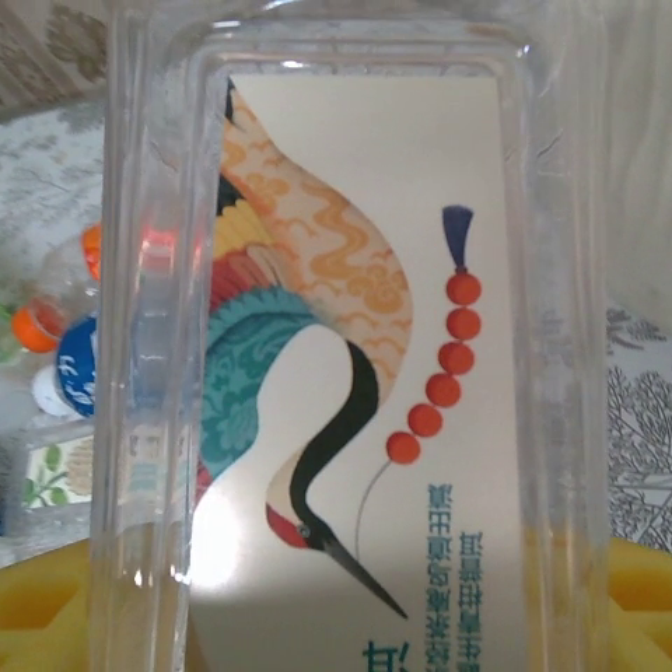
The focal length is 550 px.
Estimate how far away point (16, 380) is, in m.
0.29
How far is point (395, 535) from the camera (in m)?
0.06
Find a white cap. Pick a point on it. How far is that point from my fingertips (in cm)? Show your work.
Where the fingertips would meet: at (335, 543), depth ≈ 9.3 cm
White cap: at (46, 395), depth ≈ 28.9 cm
Forward = object depth - fingertip depth = 28.9 - 9.3 = 19.6 cm
Right of the fingertips ≈ -15.1 cm
Down from the fingertips ≈ -0.4 cm
Total distance = √(forward² + right² + down²) = √(19.6² + (-15.1)² + (-0.4)²) = 24.7 cm
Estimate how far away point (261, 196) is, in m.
0.06
